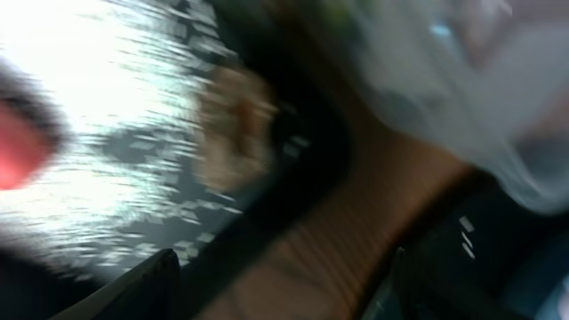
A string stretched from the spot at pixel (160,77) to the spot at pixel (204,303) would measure 15 cm.
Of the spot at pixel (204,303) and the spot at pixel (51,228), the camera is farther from the spot at pixel (204,303).
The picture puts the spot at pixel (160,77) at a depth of 15 cm.
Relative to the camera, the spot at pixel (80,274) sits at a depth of 17 cm.
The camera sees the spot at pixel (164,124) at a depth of 16 cm.
